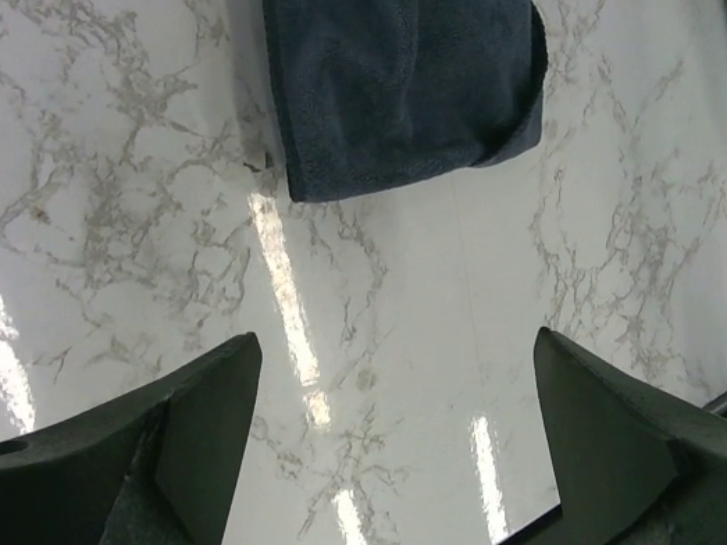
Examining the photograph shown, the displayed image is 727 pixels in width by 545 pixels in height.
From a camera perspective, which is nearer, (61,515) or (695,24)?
(61,515)

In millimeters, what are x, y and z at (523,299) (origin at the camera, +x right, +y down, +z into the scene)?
(106, 18, 355)

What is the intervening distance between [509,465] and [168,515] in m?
0.329

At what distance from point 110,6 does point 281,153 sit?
0.090 m

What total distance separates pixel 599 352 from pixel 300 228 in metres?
0.257

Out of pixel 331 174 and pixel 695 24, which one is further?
pixel 695 24

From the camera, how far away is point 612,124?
1.195 ft

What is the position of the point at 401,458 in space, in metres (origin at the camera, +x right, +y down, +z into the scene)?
(0.023, 0.114, 0.333)

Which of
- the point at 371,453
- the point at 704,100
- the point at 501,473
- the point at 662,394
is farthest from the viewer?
the point at 704,100

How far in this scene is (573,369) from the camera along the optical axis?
11.4cm

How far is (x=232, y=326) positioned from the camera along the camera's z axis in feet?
0.892

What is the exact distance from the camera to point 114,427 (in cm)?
8.6

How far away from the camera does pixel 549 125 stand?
0.339 m

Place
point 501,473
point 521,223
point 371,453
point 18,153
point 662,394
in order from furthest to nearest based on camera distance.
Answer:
point 501,473 > point 521,223 > point 371,453 > point 18,153 > point 662,394

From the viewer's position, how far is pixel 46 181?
22.7cm

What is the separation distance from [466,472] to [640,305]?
0.626ft

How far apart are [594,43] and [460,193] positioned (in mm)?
141

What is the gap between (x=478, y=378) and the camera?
1.149ft

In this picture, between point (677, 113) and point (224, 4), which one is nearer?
point (224, 4)

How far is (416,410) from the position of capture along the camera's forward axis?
0.331 metres

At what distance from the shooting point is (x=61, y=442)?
0.080 m

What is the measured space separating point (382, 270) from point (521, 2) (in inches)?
5.97

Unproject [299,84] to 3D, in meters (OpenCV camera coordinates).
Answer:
(-0.026, -0.078, 0.229)
